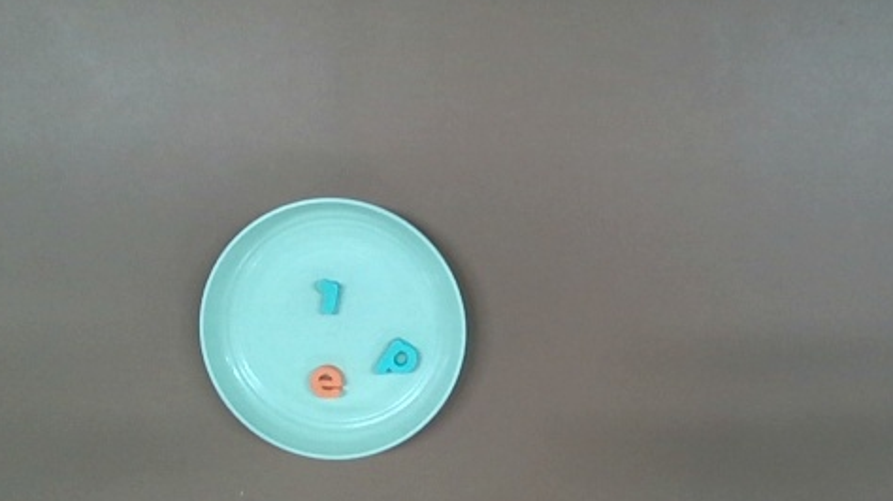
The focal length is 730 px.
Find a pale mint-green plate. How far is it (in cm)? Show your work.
Pixel: (274, 323)
Opposite edges: (200, 328), (464, 328)
Span in pixels = 464 - 200 = 264 px
Physical span ~ 19.7 cm
Distance = focal length * physical span / span in pixels = 730 * 19.7 / 264 = 54.5 cm
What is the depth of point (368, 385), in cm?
56.7
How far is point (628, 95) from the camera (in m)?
0.544
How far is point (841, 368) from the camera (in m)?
0.567
